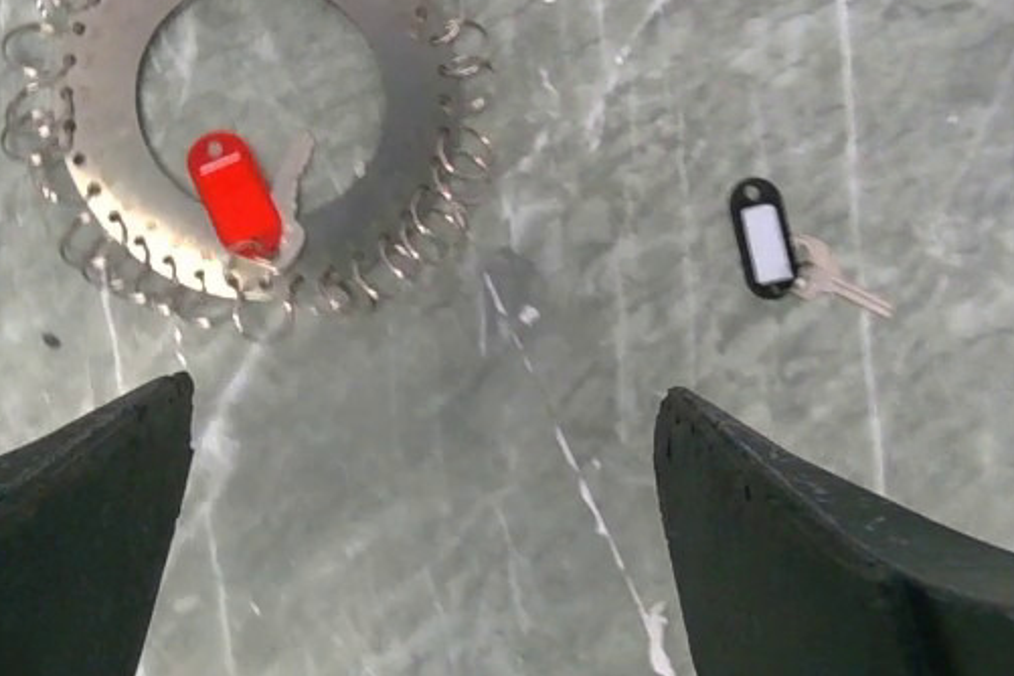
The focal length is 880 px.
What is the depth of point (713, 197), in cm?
34.3
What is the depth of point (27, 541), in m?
0.093
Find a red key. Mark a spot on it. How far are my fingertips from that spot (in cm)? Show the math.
Where the fingertips would meet: at (421, 399), depth ≈ 14.9 cm
Red key: at (235, 195), depth ≈ 30.3 cm
Ahead = object depth - fingertip depth = 30.3 - 14.9 = 15.4 cm
Right of the fingertips ≈ -7.1 cm
Down from the fingertips ≈ -5.3 cm
Straight-line distance = √(ahead² + right² + down²) = √(15.4² + (-7.1)² + (-5.3)²) = 17.8 cm
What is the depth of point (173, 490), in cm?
14.2
